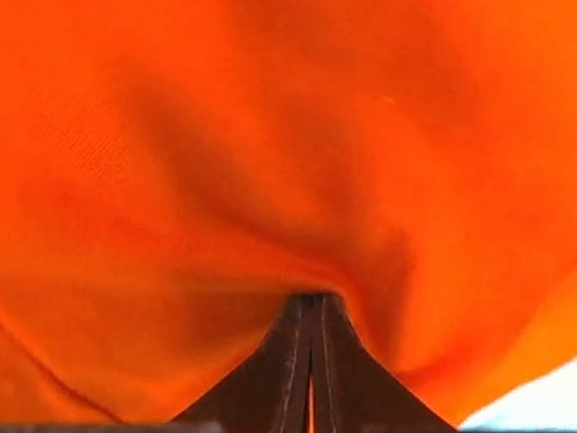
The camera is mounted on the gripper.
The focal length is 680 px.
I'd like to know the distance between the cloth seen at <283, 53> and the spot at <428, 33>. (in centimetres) roughly 2.7cm
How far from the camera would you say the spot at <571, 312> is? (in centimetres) roughly 15.4cm
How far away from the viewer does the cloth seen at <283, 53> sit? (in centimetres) roughly 12.0cm
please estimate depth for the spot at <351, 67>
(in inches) roughly 4.9in
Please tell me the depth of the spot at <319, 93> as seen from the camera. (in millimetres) roughly 124mm
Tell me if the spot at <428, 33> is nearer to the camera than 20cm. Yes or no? yes
